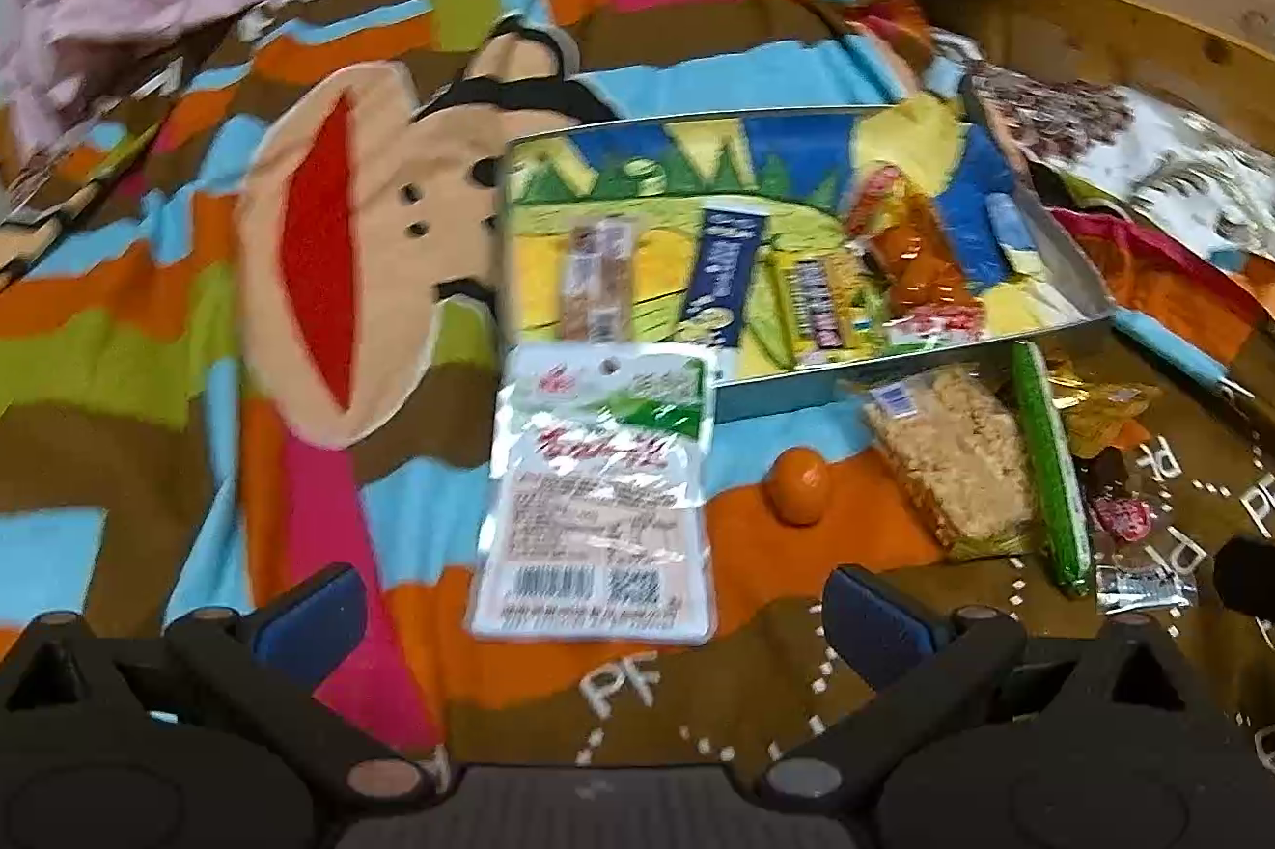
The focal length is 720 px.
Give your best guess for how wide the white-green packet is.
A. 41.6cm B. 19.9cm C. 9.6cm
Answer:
C
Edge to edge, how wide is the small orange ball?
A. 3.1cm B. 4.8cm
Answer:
A
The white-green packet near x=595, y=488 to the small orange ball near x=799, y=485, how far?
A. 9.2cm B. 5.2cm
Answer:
A
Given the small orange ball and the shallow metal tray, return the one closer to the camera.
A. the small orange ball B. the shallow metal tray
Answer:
A
